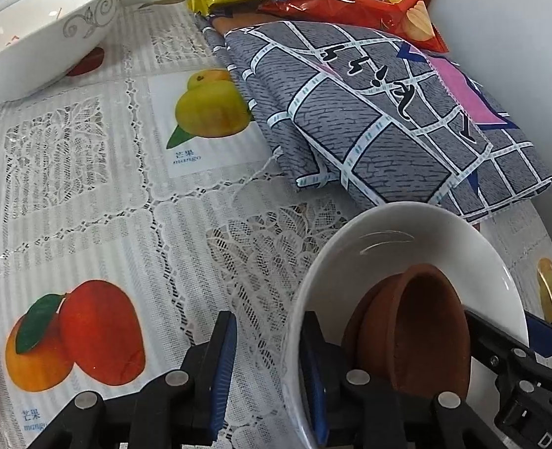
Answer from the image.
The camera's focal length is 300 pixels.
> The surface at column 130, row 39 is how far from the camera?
approximately 0.23 meters
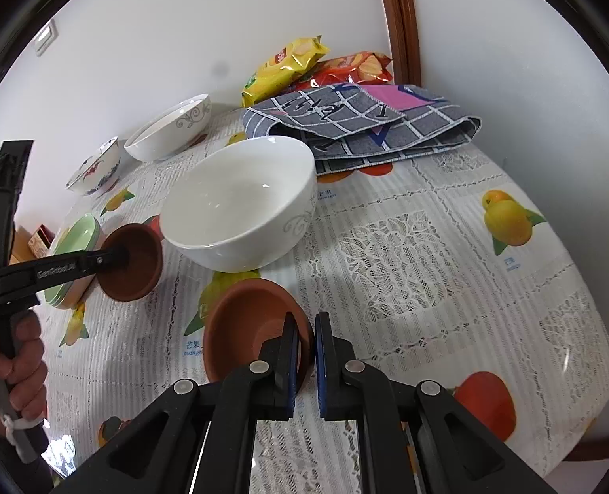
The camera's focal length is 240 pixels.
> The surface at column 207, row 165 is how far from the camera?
approximately 0.20 meters
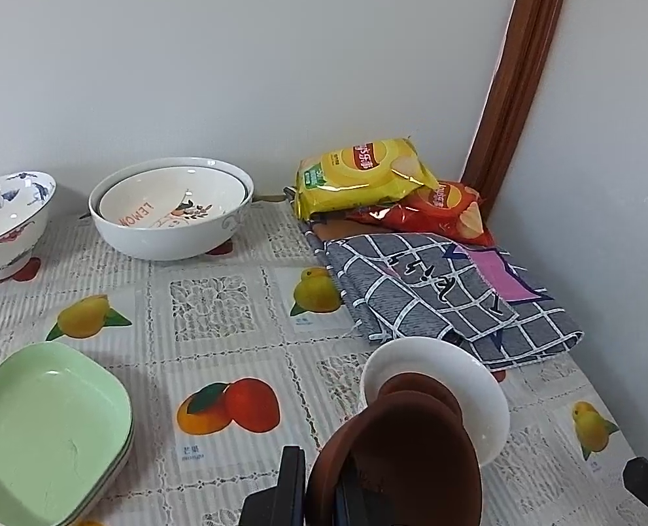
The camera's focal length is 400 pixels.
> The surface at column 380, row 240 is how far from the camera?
approximately 0.46 meters
